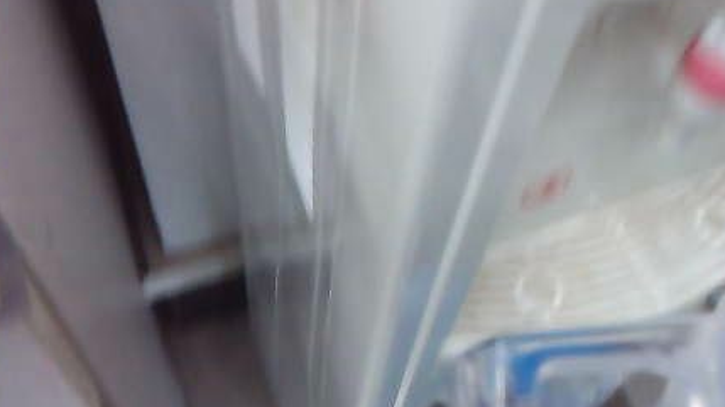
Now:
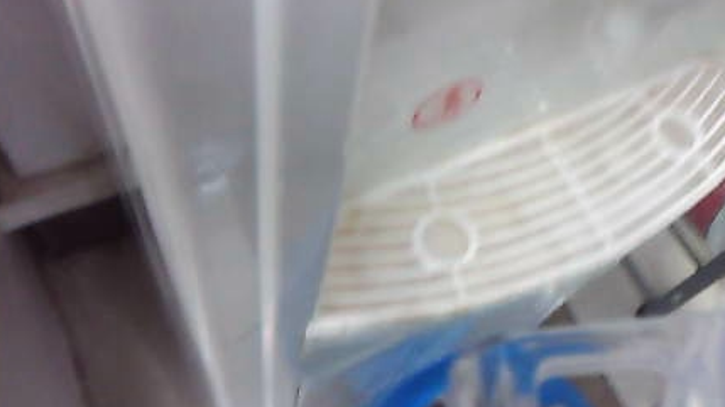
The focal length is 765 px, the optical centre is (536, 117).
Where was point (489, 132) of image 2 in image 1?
[572, 212]
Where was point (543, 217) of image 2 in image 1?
[611, 278]
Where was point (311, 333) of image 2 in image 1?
[444, 351]
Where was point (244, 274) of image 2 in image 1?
[426, 288]
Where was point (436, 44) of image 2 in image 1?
[545, 145]
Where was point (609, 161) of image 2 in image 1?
[662, 238]
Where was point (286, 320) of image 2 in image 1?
[434, 334]
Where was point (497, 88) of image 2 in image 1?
[581, 178]
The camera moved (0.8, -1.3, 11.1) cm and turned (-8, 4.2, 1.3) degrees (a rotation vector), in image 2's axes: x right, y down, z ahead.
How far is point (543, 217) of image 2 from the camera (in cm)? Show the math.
Same point in image 1: (611, 278)
Lens distortion: small
Corrected for the turn = (611, 278) rotated by (8, -4.2, -1.3) degrees = (556, 167)
Disparity in y = 167 − 217 = -50 px
Pixels from centre = 167 − 117 = 50 px
Depth = (focal length × move down − pixels from centre × move ahead) / disparity = (765 × (-1.3) − 50 × 11.1) / (-50) = (-994.5 − 555) / (-50) = -1549.5 / (-50) = 31.0 cm
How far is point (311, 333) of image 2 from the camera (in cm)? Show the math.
Same point in image 1: (444, 351)
Lens distortion: small
Corrected for the turn = (444, 351) rotated by (8, -4.2, -1.3) degrees = (394, 243)
Disparity in y = 243 − 333 = -90 px
Pixels from centre = 243 − 117 = 126 px
Depth = (focal length × move down − pixels from centre × move ahead) / disparity = (765 × (-1.3) − 126 × 11.1) / (-90) = (-994.5 − 1398.6) / (-90) = -2393.1 / (-90) = 26.6 cm
